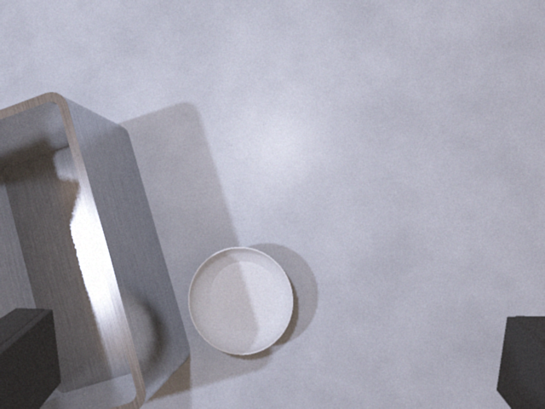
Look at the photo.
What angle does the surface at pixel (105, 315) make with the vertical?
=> 90 deg
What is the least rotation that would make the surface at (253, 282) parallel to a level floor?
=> 0 deg
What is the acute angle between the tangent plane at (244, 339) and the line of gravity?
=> 45 deg
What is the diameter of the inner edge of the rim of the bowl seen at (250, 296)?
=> 3 in
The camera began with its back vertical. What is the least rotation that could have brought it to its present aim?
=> 83 deg
